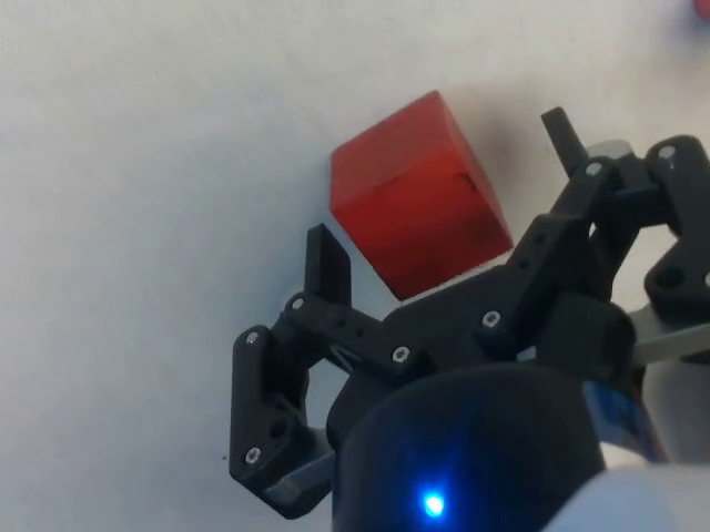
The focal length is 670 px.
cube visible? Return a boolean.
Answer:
true
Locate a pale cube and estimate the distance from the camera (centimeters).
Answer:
not in this picture
